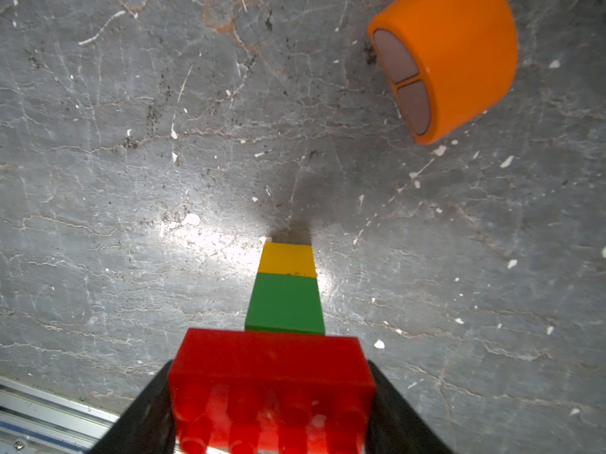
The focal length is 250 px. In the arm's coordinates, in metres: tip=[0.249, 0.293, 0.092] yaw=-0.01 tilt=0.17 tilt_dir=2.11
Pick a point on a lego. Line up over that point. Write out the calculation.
Lego: pixel (266, 391)
Spot straight below the gripper: (273, 372)
Offset right in the picture ≈ -0.001 m
Offset up in the picture ≈ 0.009 m, ignoring height (the point only appears below the landing spot because of the viewpoint)
Picture right, in the arm's axes = (cos(yaw), sin(yaw)) = (cos(-0.01), sin(-0.01)) = (1.000, -0.010)
Picture up, in the arm's axes = (-sin(yaw), cos(yaw)) = (0.010, 1.000)
Move = offset right * picture right + offset up * picture up = -0.001 * (1.000, -0.010) + 0.009 * (0.010, 1.000) = (-0.001, 0.009) m
New position = tip + move = (0.249, 0.293) + (-0.001, 0.009) = (0.248, 0.302) m
Length of the move = sqrt((-0.001)^2 + 0.009^2) = 0.009 m
Lined up before moving (within 0.02 m)? 0.009 < 0.02, so yes
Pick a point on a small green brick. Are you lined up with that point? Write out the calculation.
Small green brick: pixel (284, 309)
Spot straight below the gripper: (273, 372)
Offset right in the picture ≈ 0.003 m
Offset up in the picture ≈ 0.012 m
Picture right, in the arm's axes = (cos(yaw), sin(yaw)) = (cos(-0.01), sin(-0.01)) = (1.000, -0.010)
Picture up, in the arm's axes = (-sin(yaw), cos(yaw)) = (0.010, 1.000)
Move = offset right * picture right + offset up * picture up = 0.003 * (1.000, -0.010) + 0.012 * (0.010, 1.000) = (0.003, 0.012) m
New position = tip + move = (0.249, 0.293) + (0.003, 0.012) = (0.252, 0.305) m
Length of the move = sqrt(0.003^2 + 0.012^2) = 0.012 m
Lined up (within 0.02 m)? 0.012 < 0.02, so yes
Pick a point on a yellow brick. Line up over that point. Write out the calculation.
Yellow brick: pixel (284, 259)
Spot straight below the gripper: (273, 372)
Offset right in the picture ≈ 0.000 m
Offset up in the picture ≈ 0.015 m
Picture right, in the arm's axes = (cos(yaw), sin(yaw)) = (cos(-0.01), sin(-0.01)) = (1.000, -0.010)
Picture up, in the arm's axes = (-sin(yaw), cos(yaw)) = (0.010, 1.000)
Move = offset right * picture right + offset up * picture up = 0.000 * (1.000, -0.010) + 0.015 * (0.010, 1.000) = (0.000, 0.015) m
New position = tip + move = (0.249, 0.293) + (0.000, 0.015) = (0.249, 0.308) m
Length of the move = sqrt(0.000^2 + 0.015^2) = 0.015 m
Lined up before moving (within 0.02 m)? 0.015 < 0.02, so yes
